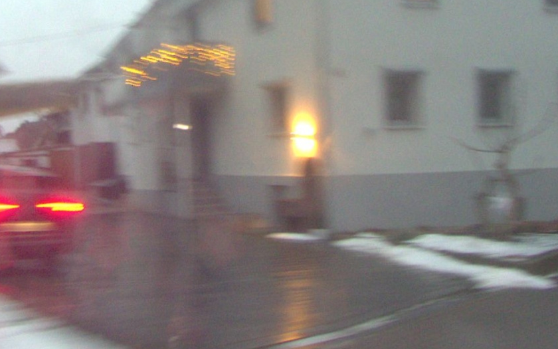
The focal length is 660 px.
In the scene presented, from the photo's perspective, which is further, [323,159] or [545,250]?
[323,159]

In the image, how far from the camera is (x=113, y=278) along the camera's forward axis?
890cm

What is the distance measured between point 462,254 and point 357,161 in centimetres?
348

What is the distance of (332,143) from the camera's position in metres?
13.7

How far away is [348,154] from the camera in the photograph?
1381 cm

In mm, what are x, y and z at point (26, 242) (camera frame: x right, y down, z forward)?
(-3499, 917, 8774)

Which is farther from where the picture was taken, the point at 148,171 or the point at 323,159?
the point at 148,171

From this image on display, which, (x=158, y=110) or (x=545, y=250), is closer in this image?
(x=545, y=250)

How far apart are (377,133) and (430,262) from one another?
3923 millimetres

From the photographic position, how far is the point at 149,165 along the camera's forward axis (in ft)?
62.6

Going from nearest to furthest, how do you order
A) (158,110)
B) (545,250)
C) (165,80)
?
1. (545,250)
2. (165,80)
3. (158,110)

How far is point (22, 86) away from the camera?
944 cm

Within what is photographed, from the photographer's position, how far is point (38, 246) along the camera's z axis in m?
8.83

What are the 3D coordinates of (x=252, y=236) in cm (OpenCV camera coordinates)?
(-56, 119, 1333)

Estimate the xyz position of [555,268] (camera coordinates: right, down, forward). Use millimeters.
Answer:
(3874, 1310, 10657)

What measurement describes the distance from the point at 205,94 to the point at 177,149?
1719 mm

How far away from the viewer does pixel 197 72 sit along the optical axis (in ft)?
54.6

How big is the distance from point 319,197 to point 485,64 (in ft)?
15.5

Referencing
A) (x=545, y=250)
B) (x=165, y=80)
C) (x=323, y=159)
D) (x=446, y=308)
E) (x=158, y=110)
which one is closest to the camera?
(x=545, y=250)

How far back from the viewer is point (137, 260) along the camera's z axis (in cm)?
1061

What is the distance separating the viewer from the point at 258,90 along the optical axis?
1602 centimetres

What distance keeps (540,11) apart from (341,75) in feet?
17.5

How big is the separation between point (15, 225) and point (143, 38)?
35.4 ft
